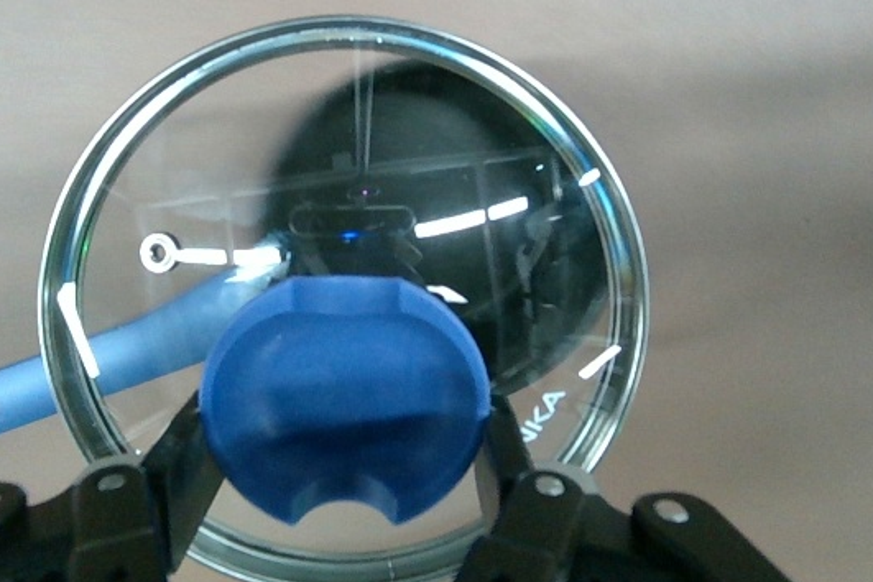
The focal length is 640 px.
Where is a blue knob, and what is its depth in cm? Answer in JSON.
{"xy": [346, 387], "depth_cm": 13.6}
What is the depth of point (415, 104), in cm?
27.4
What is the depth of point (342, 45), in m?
0.173
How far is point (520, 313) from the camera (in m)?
0.227
